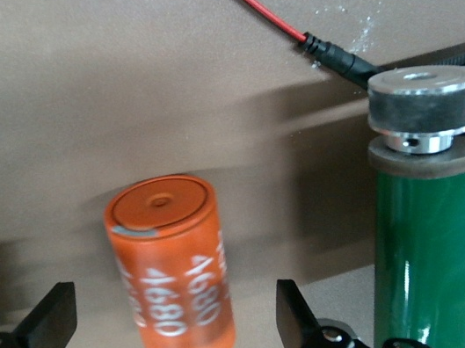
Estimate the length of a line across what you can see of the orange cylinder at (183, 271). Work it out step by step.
Actual size ≈ 4.3 cm
Edge pixels: (123, 281), (225, 265)
Size in the image = √((225 − 123)² + (281 − 265)²) = 103 px
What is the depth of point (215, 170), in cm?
16.1
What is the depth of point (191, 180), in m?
0.155
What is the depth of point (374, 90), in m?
0.101
